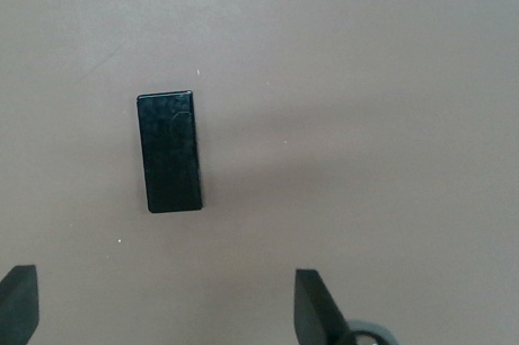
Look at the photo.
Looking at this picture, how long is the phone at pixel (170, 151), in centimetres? Around 15.8 centimetres long.
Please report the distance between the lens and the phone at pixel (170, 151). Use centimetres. Around 56.7 centimetres.
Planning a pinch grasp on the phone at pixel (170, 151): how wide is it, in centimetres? Just about 7.0 centimetres.
